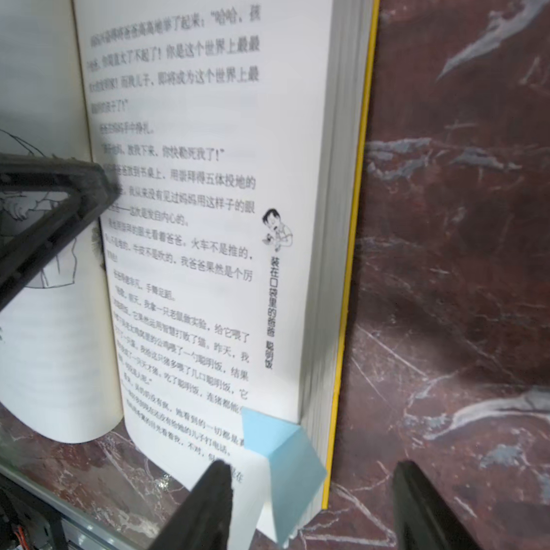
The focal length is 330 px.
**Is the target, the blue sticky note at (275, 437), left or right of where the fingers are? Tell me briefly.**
Easy: left.

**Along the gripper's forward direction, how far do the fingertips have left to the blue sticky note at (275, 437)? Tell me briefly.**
Looks like 1 inch.

